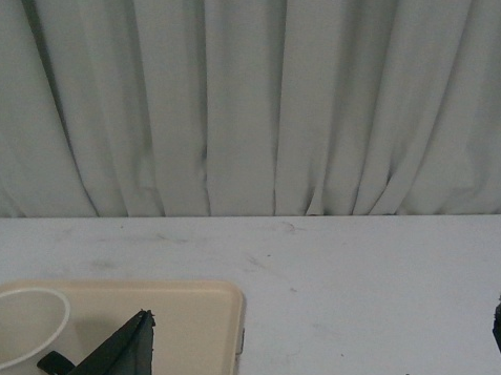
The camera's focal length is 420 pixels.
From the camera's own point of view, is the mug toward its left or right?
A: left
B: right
A

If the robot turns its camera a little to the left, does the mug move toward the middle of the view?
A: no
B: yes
B

